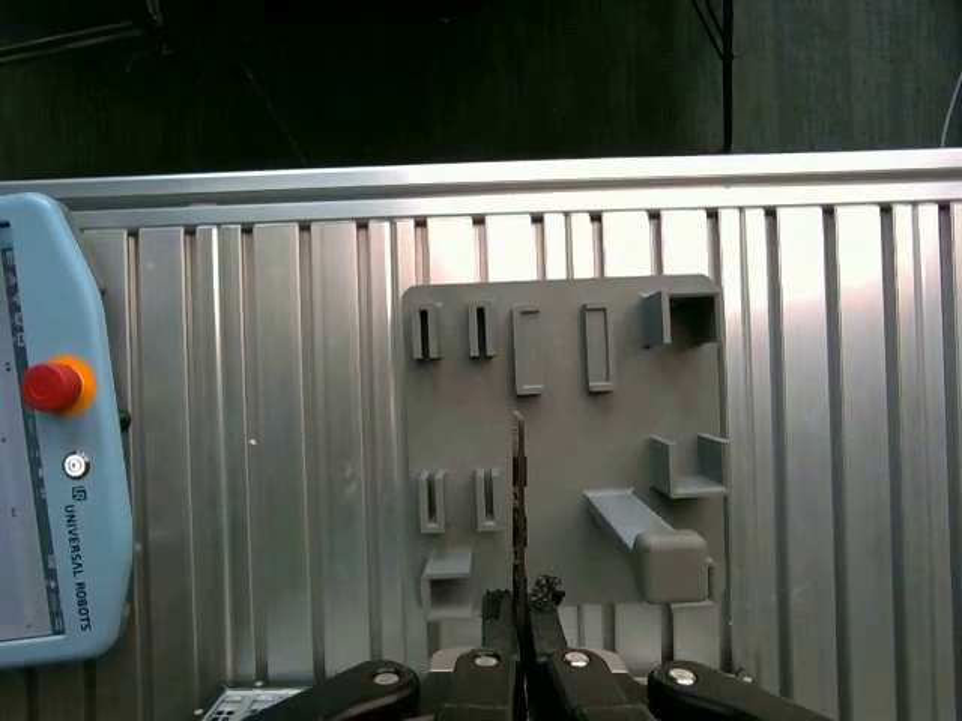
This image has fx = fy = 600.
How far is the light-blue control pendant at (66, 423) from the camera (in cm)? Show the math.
Physical size ~ 27.7 cm
Opposite edges: (66, 215), (66, 660)
Size in the image = 660 - 215 = 445 px
Distance from the camera = focal length * physical size / size in the image = 600 * 27.7 / 445 = 37.3 cm
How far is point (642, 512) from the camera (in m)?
0.336
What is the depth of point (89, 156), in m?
1.231
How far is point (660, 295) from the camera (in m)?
0.359
